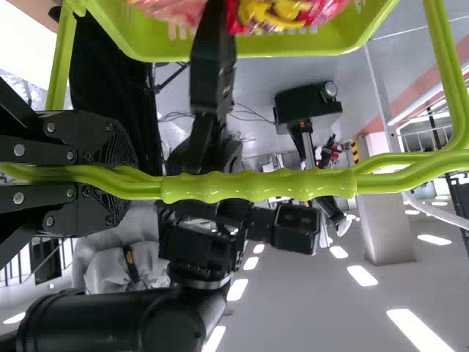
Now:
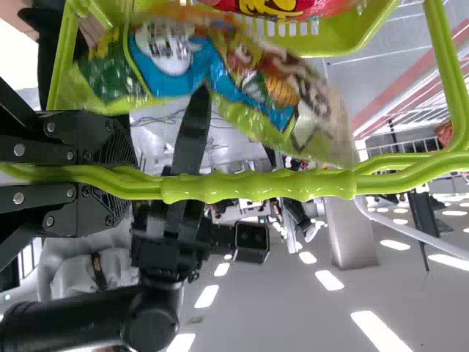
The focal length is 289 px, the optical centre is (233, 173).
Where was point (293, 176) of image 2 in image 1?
moved
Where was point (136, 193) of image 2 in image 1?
moved
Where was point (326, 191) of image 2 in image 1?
moved
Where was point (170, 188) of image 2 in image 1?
moved
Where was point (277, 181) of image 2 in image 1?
moved
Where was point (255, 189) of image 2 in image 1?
moved
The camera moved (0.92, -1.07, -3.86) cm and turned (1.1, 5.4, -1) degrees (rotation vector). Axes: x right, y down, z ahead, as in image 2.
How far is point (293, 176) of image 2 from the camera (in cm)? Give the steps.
In image 1: it moved, so can't triangulate
Estimated depth ≈ 15.0 cm
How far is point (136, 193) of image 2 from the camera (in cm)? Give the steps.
In image 1: it moved, so can't triangulate
Estimated depth ≈ 15.2 cm
